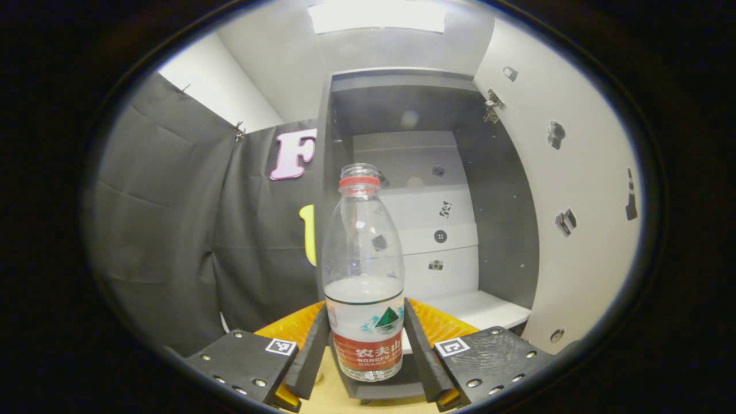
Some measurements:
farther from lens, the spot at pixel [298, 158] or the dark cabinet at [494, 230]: the spot at pixel [298, 158]
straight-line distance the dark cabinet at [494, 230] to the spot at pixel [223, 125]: 1521 millimeters
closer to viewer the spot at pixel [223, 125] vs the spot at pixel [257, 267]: the spot at pixel [257, 267]
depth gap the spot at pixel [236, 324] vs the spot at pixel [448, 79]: 263 millimeters
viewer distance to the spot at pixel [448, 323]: 83 millimeters
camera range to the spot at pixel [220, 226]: 715 millimeters
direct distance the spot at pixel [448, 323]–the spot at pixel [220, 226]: 1018 millimeters
